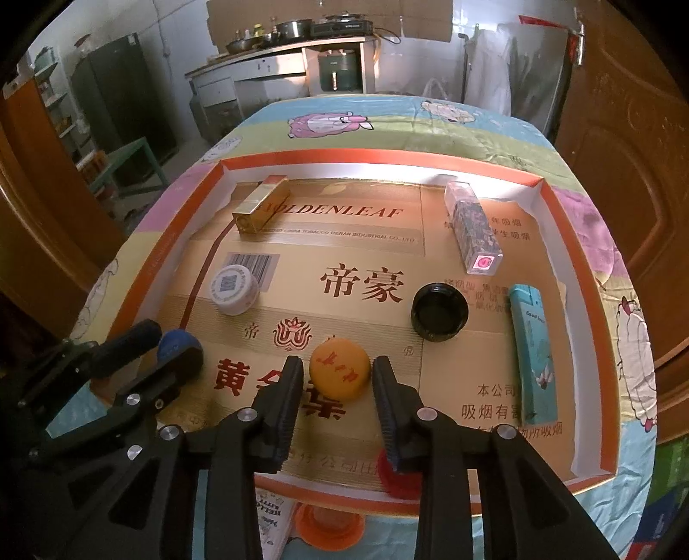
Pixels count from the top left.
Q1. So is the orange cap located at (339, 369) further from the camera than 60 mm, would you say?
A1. Yes.

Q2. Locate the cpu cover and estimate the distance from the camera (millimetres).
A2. I can't see the cpu cover here.

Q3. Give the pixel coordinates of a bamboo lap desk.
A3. No bamboo lap desk in view, so I can't say.

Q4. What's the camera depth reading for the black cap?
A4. Approx. 133 mm.

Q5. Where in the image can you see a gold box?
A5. (259, 209)

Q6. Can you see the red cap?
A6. Yes.

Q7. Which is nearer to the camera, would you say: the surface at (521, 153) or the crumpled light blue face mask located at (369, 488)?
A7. I'd need a view that shows the crumpled light blue face mask, and this one doesn't.

